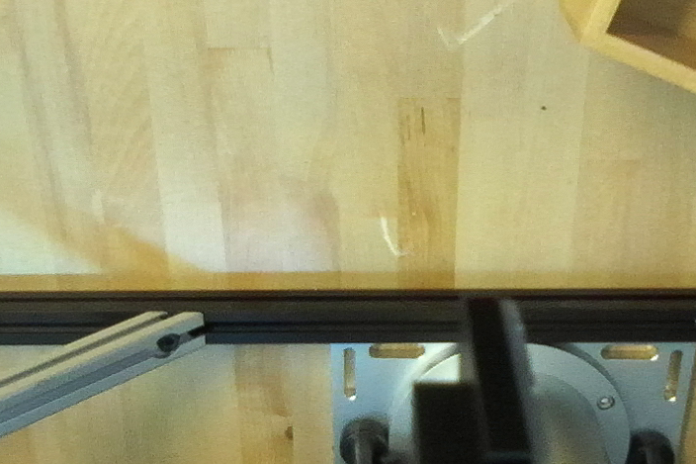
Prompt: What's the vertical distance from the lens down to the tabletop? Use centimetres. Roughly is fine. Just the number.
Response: 46

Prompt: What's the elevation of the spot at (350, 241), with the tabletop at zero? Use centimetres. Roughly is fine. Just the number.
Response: 0

